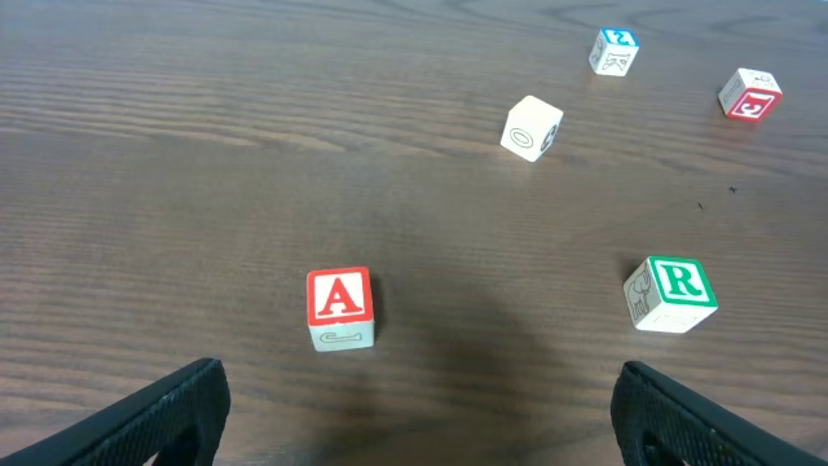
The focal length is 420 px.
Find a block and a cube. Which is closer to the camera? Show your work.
Block: at (668, 291), depth ≈ 21.3 cm
Cube: at (533, 122), depth ≈ 29.0 cm
Comparison: 21.3 < 29.0
Closer: block
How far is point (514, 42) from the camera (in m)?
0.418
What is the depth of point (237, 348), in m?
0.209
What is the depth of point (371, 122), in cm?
32.4
